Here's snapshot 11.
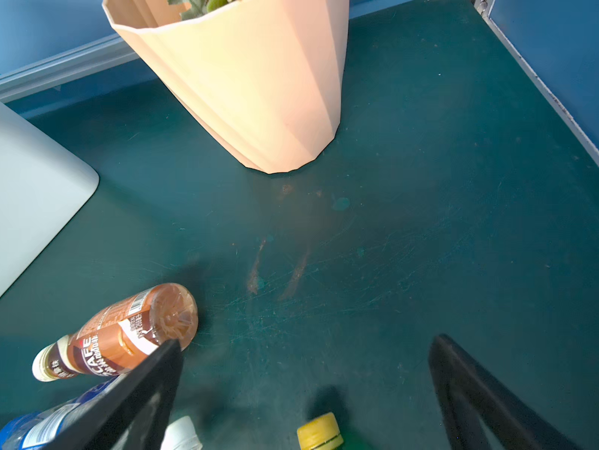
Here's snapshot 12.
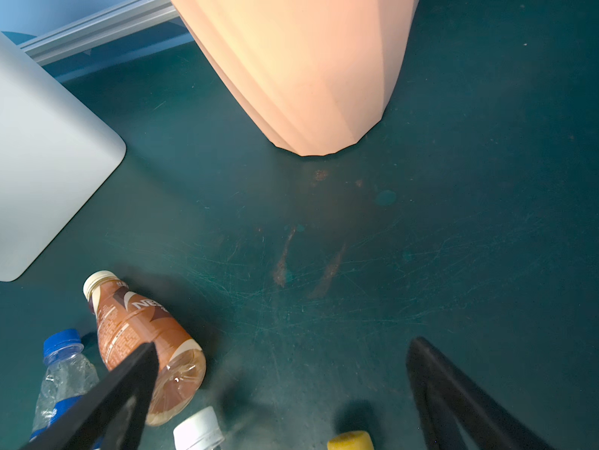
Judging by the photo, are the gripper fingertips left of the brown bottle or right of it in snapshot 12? right
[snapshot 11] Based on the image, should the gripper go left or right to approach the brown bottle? left
